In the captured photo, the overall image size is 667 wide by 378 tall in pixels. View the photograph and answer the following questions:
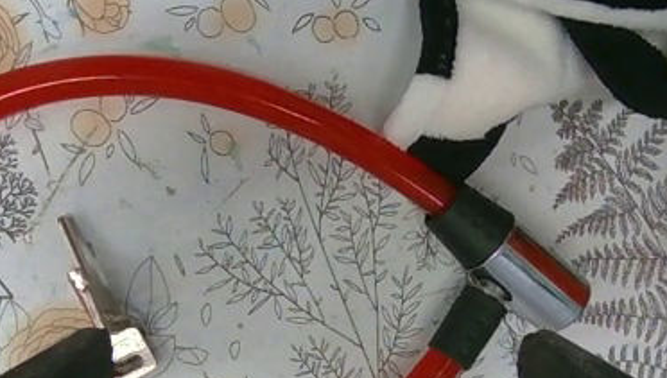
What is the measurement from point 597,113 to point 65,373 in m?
0.228

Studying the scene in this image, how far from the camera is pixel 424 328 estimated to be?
0.274 meters

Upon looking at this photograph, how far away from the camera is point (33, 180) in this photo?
244mm

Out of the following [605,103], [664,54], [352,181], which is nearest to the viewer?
[664,54]

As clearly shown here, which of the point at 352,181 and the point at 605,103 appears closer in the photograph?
the point at 352,181

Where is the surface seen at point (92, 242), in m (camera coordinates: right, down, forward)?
(-0.078, 0.018, 0.248)

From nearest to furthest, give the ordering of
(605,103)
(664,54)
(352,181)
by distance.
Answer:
(664,54), (352,181), (605,103)

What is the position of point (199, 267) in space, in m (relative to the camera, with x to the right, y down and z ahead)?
(-0.044, 0.026, 0.256)

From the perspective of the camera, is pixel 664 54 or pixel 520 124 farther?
pixel 520 124

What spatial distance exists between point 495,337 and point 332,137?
0.096m

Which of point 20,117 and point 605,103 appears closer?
point 20,117

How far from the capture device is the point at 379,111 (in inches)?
10.69

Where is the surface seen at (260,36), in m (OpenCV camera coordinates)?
(-0.024, -0.050, 0.262)

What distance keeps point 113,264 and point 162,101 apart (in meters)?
0.055

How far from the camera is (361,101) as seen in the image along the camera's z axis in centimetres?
27.0

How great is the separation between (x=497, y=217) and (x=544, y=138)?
0.151ft

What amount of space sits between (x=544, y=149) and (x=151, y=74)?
0.464 feet

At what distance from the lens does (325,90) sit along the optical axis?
0.877 ft

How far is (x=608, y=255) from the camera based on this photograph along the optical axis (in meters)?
0.292

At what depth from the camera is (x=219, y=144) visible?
10.17 inches

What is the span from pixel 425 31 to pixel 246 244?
90mm

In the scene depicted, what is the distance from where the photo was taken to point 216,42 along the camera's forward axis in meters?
0.259

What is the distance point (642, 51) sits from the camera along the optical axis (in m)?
0.235
